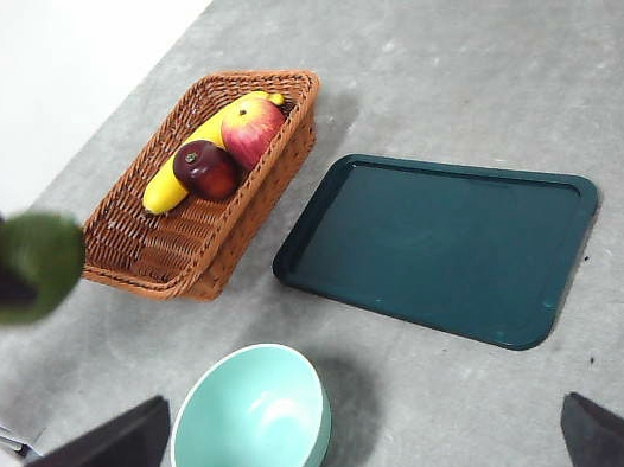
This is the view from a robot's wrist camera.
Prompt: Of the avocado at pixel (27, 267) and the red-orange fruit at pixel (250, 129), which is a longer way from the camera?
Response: The red-orange fruit.

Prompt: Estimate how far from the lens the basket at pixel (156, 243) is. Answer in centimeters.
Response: I'd say 60 cm.

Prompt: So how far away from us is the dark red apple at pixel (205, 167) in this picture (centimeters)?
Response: The camera is 55 cm from the dark red apple at pixel (205, 167).

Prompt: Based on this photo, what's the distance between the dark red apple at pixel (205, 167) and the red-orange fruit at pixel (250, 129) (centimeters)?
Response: The distance is about 6 cm.

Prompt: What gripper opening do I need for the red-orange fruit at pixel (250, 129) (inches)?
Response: About 3 in across.

